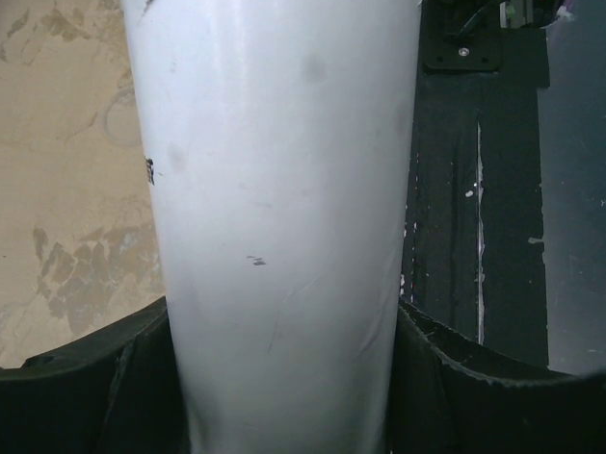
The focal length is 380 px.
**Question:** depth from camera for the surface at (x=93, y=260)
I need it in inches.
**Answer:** 13.5 in

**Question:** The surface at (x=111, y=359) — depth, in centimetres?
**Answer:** 7.4 cm

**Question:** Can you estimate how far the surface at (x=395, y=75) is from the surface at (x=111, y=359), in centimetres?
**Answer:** 7.8 cm

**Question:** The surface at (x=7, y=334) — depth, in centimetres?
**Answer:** 33.3 cm

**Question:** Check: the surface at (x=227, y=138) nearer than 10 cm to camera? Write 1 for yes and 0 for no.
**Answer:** 1

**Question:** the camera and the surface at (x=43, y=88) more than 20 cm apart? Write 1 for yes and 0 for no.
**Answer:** 1

